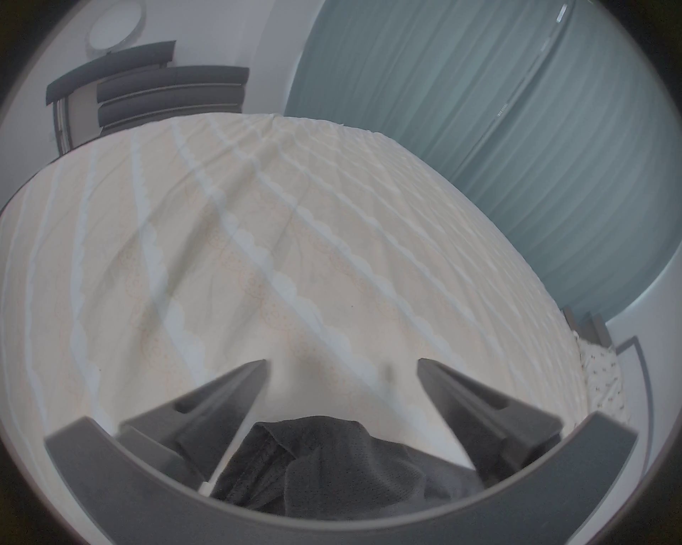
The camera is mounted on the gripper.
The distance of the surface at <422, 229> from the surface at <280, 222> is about 22.5cm.
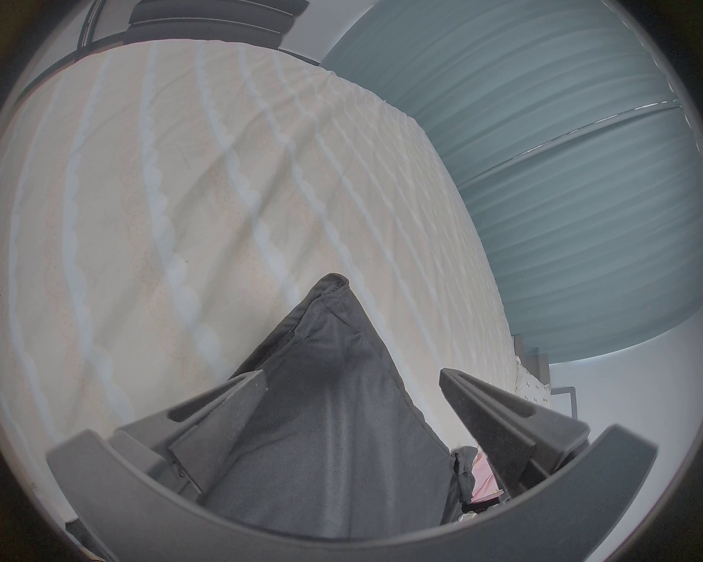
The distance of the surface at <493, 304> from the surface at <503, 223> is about 68.3cm.
